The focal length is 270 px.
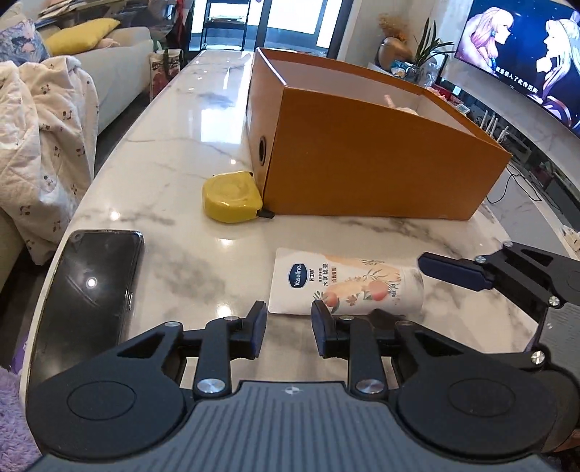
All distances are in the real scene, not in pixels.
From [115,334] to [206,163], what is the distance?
0.690 ft

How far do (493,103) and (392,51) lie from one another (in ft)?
3.725

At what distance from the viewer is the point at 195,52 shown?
207.7 cm

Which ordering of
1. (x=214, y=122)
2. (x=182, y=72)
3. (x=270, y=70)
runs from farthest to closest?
(x=182, y=72) → (x=214, y=122) → (x=270, y=70)

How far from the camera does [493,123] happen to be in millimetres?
1126

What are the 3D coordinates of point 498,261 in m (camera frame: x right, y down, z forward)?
(0.142, 0.013, 0.145)

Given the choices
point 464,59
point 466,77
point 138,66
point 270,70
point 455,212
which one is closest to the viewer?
point 270,70

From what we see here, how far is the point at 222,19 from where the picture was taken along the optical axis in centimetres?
181.3

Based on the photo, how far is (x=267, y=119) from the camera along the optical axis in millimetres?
213

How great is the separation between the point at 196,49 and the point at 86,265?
9.314 ft

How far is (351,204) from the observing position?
0.256 metres

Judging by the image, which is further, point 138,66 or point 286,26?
point 286,26

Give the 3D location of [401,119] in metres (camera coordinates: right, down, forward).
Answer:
(0.089, -0.099, 0.189)

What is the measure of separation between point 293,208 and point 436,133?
0.150 m

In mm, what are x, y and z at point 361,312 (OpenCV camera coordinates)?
(50, 49, 183)

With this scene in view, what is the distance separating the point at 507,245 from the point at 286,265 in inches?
6.71

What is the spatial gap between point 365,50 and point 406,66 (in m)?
0.752

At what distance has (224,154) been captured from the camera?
30.4 centimetres

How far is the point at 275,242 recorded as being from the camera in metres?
0.227

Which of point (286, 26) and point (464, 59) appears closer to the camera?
point (464, 59)

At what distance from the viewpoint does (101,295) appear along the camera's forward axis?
147 millimetres

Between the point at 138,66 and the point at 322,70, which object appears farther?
the point at 138,66

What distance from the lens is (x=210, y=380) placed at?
0.197ft
